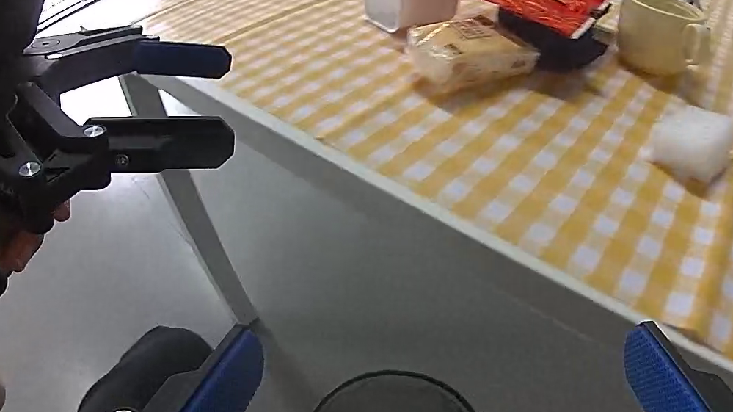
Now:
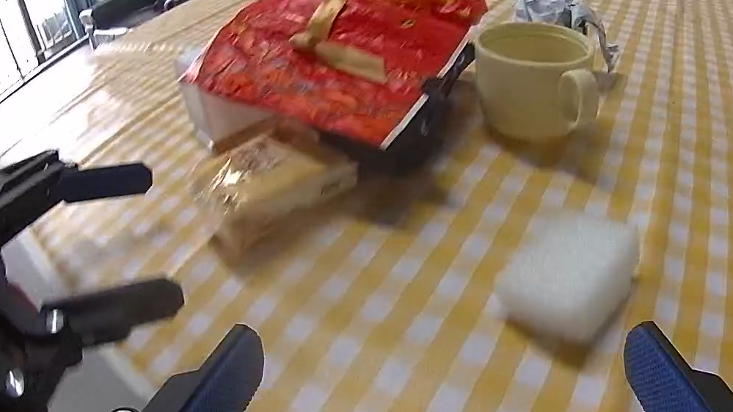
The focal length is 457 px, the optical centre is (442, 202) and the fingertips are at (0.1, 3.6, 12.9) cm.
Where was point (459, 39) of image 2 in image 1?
out of view
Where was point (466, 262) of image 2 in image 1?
[620, 128]
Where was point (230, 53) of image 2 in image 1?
out of view
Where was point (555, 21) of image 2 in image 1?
out of view
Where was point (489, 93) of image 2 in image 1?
[631, 29]
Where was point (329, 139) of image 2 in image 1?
[521, 30]
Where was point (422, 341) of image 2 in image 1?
[599, 163]
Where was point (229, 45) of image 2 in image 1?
out of view
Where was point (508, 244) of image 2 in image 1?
[647, 123]
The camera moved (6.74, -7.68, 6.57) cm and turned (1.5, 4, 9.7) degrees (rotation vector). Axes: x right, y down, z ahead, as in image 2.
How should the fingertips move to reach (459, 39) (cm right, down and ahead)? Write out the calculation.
Match in image 1: out of view, so can't triangulate
Depth by eye ≈ 25.1 cm
Right of the camera ≈ 1.0 cm
Down from the camera ≈ -9.4 cm
Offset = (right, down, depth) − fingertips = (1.0, -9.4, 25.1) − (0.1, 3.6, 12.9) = (0.9, -13.0, 12.2) cm
If I closed now, would that point be between the fingertips? no
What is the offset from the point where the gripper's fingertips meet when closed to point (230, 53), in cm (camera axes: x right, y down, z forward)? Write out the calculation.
Match in image 1: out of view, so can't triangulate
Depth by eye ≈ 22.7 cm
Right of the camera ≈ -11.9 cm
Down from the camera ≈ -8.3 cm
Offset = (right, down, depth) − fingertips = (-11.9, -8.3, 22.7) − (0.1, 3.6, 12.9) = (-12.0, -11.9, 9.8) cm
If I closed now, would that point be between the fingertips? no
